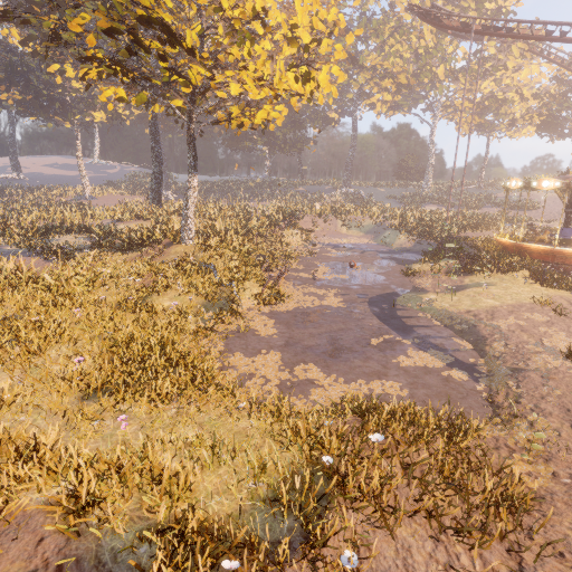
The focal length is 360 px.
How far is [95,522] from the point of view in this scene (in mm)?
4549

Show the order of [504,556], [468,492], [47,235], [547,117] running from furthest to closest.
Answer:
[547,117] → [47,235] → [468,492] → [504,556]

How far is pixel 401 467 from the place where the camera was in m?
5.42

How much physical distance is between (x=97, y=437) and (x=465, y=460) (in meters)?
6.09

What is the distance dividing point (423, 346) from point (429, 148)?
53.7 m

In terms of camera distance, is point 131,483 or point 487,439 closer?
point 131,483

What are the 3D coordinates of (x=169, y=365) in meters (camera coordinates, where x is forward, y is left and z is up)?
(8.33, 2.65, -1.81)

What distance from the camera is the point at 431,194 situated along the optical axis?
185ft

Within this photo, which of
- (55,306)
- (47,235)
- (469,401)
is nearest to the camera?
(469,401)

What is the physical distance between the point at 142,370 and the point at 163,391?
157cm

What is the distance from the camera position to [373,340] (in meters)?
11.3

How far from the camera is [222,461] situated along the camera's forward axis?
17.7 ft

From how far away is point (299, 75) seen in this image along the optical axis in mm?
14221

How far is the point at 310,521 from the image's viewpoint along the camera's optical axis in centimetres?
433

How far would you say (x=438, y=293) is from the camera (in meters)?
16.1

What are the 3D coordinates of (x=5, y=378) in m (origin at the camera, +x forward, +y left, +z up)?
(8.39, 6.36, -2.07)

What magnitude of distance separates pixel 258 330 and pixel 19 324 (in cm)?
660

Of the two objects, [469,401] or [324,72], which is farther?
[324,72]

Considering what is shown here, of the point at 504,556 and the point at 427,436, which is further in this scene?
the point at 427,436

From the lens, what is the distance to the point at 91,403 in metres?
7.64

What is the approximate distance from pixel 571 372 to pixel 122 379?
10.4 meters

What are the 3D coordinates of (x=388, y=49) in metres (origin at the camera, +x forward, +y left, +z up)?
(44.94, -13.39, 30.91)

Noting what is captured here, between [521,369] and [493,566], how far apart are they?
235 inches
